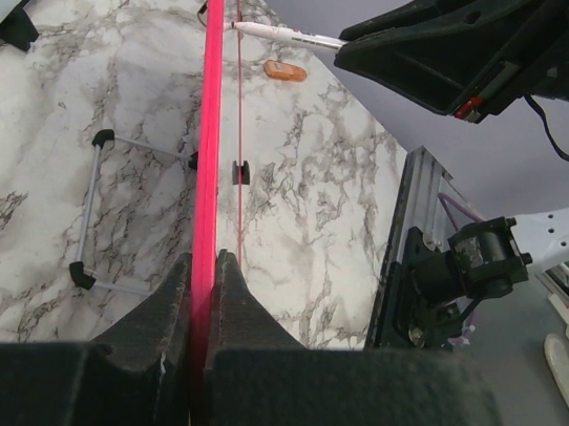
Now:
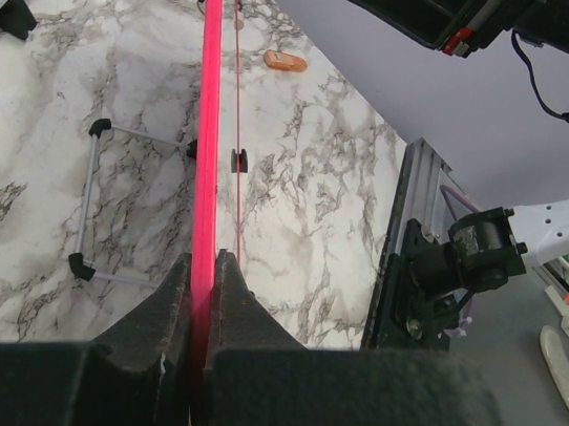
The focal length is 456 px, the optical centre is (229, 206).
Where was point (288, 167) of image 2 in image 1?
[288, 175]
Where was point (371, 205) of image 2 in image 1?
[372, 213]
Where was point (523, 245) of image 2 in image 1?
[527, 255]
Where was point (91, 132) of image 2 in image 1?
[94, 143]
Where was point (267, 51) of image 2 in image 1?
[267, 61]
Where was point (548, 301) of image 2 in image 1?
[552, 310]
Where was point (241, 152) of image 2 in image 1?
[243, 164]
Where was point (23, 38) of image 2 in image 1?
[25, 49]
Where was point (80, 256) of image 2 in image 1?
[80, 265]
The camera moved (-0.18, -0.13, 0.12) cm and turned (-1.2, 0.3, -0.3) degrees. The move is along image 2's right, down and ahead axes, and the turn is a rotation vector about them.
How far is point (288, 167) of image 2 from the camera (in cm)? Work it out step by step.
Match in image 1: (288, 175)
Lens distortion: small
Corrected for the turn = (288, 175) rotated by (1.2, -0.3, 0.3) degrees = (286, 166)
Shift in x = 286 − 288 = -2 px, too small to triangulate
Estimated depth ≈ 57.7 cm
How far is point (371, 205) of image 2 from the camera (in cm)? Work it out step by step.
Match in image 1: (372, 213)
Lens distortion: small
Corrected for the turn = (372, 213) rotated by (1.2, -0.3, 0.3) degrees = (369, 204)
Shift in x = 369 − 371 = -2 px, too small to triangulate
Estimated depth ≈ 65.7 cm
